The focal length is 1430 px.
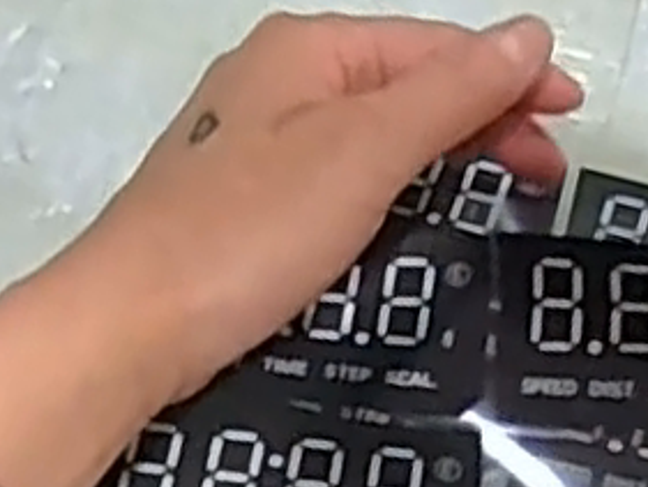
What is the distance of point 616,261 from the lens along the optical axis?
0.341 metres

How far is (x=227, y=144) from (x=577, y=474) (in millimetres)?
116

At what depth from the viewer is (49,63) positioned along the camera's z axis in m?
0.406

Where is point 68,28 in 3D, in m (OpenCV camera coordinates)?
(-0.073, -0.061, 0.414)

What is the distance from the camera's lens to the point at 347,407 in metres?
0.346

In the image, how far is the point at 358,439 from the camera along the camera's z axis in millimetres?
341

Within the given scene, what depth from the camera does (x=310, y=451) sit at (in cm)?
33.8

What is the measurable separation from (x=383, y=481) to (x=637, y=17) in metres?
0.175

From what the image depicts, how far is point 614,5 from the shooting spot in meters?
0.432

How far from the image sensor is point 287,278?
29.8 cm

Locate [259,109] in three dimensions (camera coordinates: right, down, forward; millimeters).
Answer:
(-14, -28, 305)

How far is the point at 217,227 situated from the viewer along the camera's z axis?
0.295 metres

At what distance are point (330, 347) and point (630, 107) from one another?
118mm

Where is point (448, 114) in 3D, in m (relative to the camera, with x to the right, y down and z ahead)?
(0.027, -0.028, 0.311)

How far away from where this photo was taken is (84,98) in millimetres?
402
